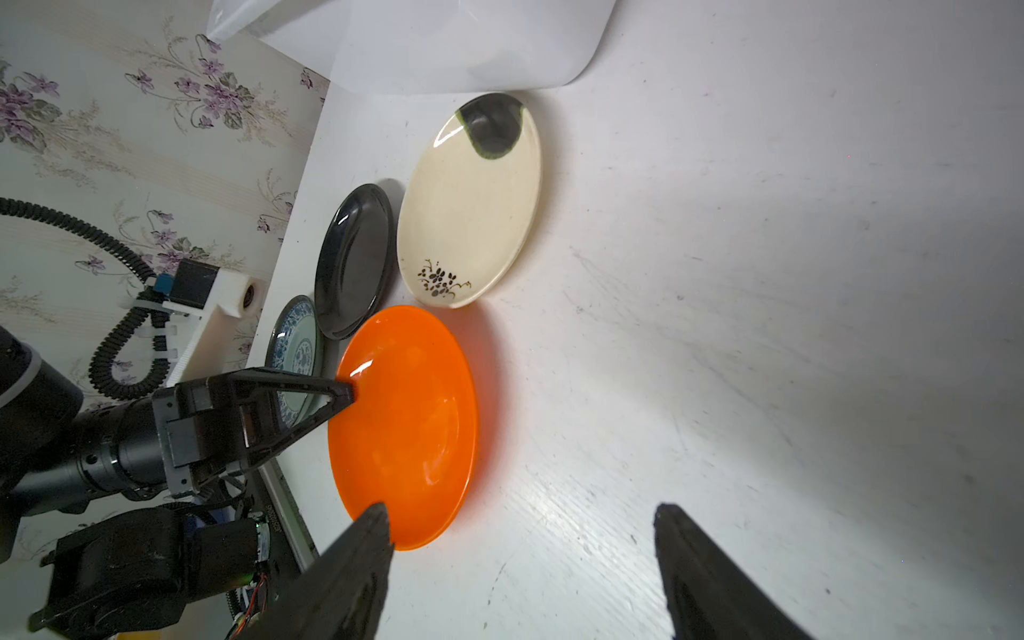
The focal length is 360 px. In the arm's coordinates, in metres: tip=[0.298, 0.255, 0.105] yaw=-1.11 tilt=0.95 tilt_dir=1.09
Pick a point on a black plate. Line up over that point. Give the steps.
Black plate: at (355, 260)
Where the gripper would land: (646, 475)
Offset right in the image ≈ -0.288 m
Offset up in the image ≈ 0.174 m
Image right, in the arm's axes = (cos(yaw), sin(yaw)) = (cos(-1.11), sin(-1.11)) = (0.445, -0.896)
Image up, in the arm's axes = (-sin(yaw), cos(yaw)) = (0.896, 0.445)
Move = offset right * image right + offset up * image up = -0.288 * (0.445, -0.896) + 0.174 * (0.896, 0.445) = (0.028, 0.335) m
Target = tip + move = (0.298, 0.255) + (0.028, 0.335) = (0.326, 0.590) m
Distance to move = sqrt(0.028^2 + 0.335^2) = 0.336 m
Lined up to begin with (within 0.02 m)? 0.336 >= 0.02, so no
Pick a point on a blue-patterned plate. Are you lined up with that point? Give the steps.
Blue-patterned plate: at (296, 343)
Where the gripper would land: (646, 475)
Offset right in the image ≈ -0.422 m
Offset up in the image ≈ 0.108 m
Image right, in the arm's axes = (cos(yaw), sin(yaw)) = (cos(-1.11), sin(-1.11)) = (0.445, -0.896)
Image up, in the arm's axes = (-sin(yaw), cos(yaw)) = (0.896, 0.445)
Move = offset right * image right + offset up * image up = -0.422 * (0.445, -0.896) + 0.108 * (0.896, 0.445) = (-0.091, 0.426) m
Target = tip + move = (0.298, 0.255) + (-0.091, 0.426) = (0.207, 0.681) m
Distance to move = sqrt((-0.091)^2 + 0.426^2) = 0.436 m
Lined up (within 0.02 m)? 0.436 >= 0.02, so no
